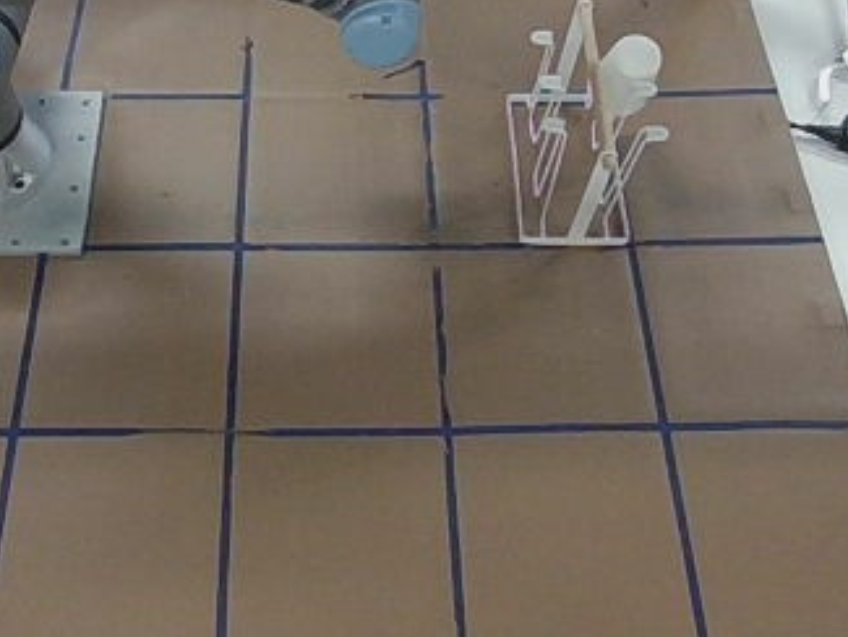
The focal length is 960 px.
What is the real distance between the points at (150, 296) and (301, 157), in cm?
27.1
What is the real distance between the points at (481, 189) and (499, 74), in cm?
19.5
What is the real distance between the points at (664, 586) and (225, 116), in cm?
77.7
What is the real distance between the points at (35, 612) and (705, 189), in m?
0.928
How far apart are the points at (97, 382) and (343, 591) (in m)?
0.362
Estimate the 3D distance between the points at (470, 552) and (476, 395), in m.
0.175
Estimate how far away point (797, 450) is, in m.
1.043
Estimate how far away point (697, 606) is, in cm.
96.4
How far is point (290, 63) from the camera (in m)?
1.336
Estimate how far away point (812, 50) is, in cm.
143.0
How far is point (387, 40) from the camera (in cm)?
91.3
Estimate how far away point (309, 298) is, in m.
1.146
